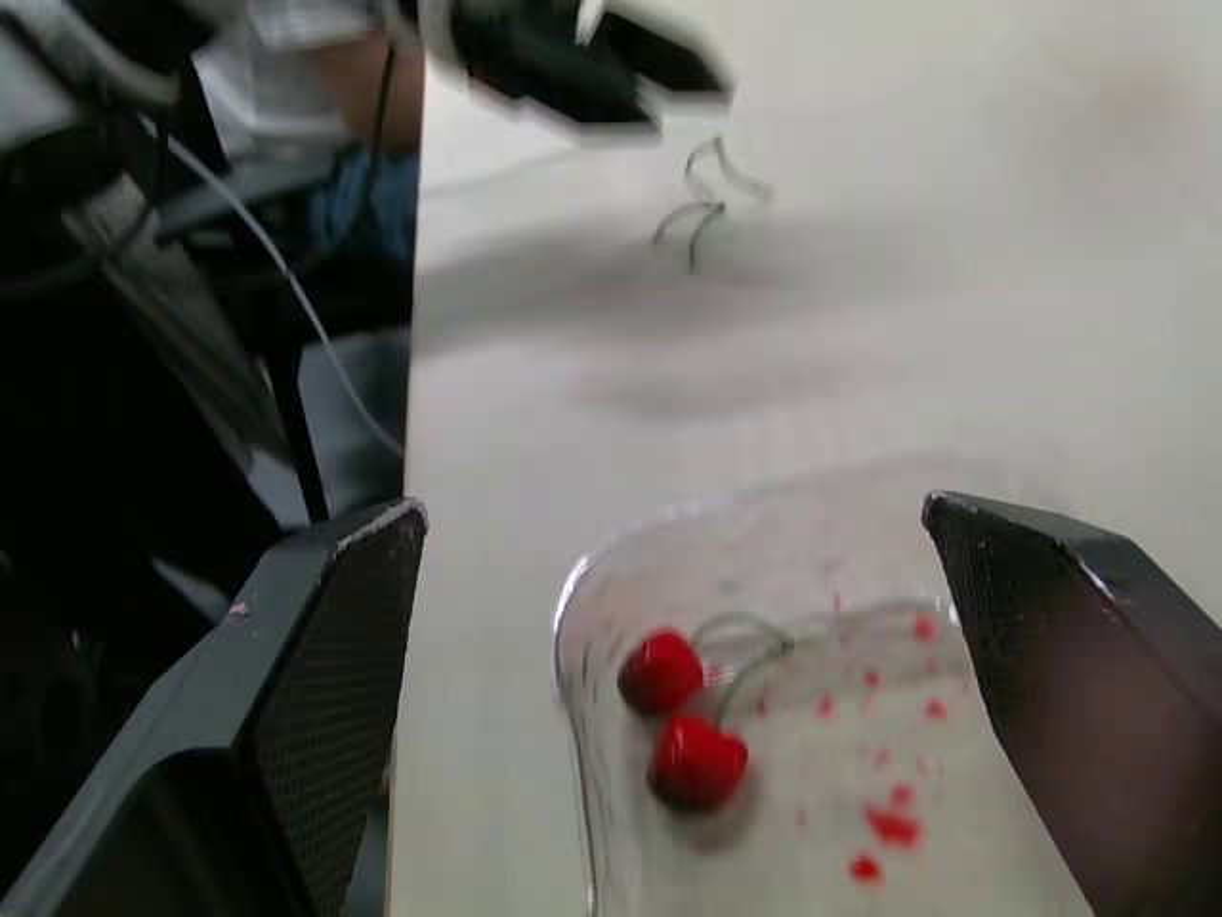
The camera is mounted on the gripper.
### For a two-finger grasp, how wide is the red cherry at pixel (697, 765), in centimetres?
2.7 centimetres

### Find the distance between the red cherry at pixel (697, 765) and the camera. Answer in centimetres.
23.7 centimetres

